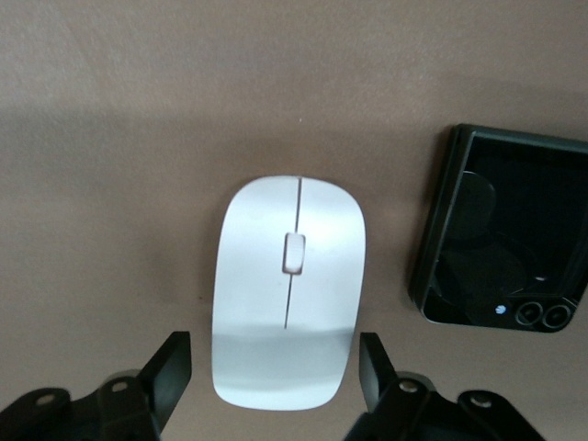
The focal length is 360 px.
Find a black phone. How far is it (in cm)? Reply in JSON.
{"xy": [503, 259], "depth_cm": 14.7}
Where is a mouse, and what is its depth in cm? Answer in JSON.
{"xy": [288, 277], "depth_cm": 13.4}
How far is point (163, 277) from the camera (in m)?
0.15
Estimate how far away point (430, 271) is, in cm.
14.7
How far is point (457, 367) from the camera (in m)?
0.18
